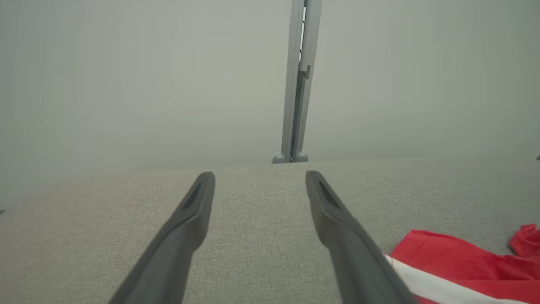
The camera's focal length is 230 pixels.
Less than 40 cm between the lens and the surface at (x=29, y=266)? yes
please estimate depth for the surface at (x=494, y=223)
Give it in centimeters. 28.5
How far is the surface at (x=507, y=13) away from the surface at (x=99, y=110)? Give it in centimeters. 115.2
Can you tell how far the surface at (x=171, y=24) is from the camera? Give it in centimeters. 53.8
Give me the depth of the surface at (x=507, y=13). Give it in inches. 24.4
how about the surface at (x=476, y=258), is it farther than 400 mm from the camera no
